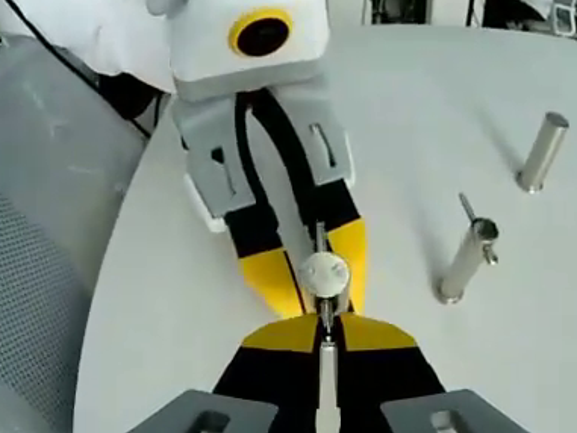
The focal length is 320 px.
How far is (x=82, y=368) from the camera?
0.16 meters

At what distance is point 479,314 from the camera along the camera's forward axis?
0.500ft

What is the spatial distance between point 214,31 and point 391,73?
28.4cm

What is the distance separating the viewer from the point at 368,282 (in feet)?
0.58

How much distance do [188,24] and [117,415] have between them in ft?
0.66

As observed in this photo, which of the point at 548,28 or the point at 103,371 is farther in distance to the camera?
the point at 548,28

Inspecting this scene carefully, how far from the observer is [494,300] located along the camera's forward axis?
0.15 metres

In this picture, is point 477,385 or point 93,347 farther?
point 93,347

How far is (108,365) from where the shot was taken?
158 millimetres

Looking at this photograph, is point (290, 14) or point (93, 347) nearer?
point (290, 14)

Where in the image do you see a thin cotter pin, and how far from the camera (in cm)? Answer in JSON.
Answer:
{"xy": [326, 323], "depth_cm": 11.2}

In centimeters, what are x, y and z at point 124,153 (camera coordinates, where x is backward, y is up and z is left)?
(-27.7, 5.6, 15.9)

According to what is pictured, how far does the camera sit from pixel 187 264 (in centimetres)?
20.1

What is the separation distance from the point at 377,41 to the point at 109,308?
447mm

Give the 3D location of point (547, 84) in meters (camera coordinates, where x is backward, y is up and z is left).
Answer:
(-0.294, 0.164, -0.344)

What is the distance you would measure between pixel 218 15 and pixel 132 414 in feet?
0.66

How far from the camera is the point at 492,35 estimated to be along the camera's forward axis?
40.1 cm

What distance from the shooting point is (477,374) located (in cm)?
13.2
